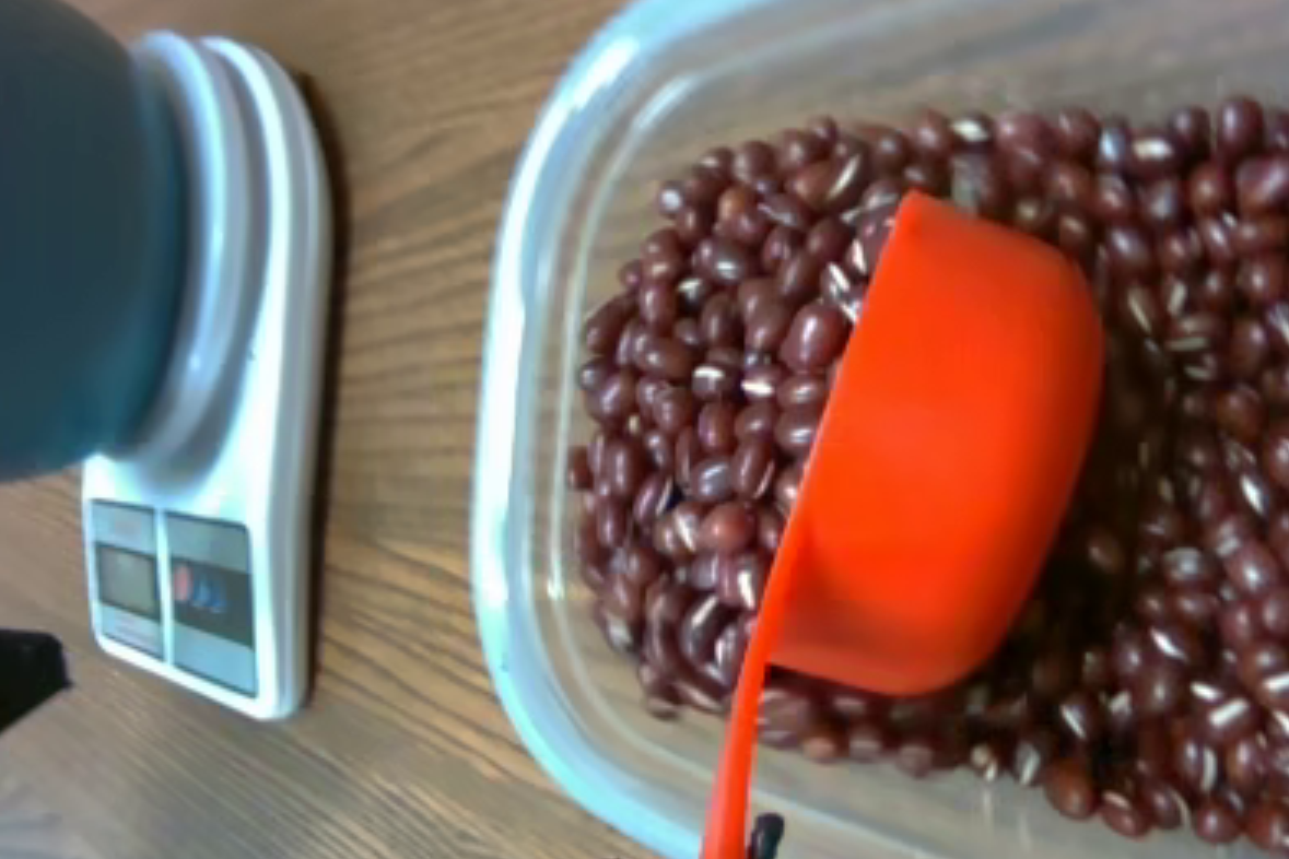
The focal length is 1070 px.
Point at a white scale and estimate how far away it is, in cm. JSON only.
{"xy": [201, 496], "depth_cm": 34.7}
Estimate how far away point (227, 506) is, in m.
0.34
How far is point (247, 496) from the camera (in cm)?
32.7
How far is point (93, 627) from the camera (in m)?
0.42
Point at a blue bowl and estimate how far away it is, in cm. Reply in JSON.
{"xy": [4, 162], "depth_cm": 26.3}
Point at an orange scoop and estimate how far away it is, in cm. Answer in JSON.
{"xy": [959, 414], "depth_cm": 11.7}
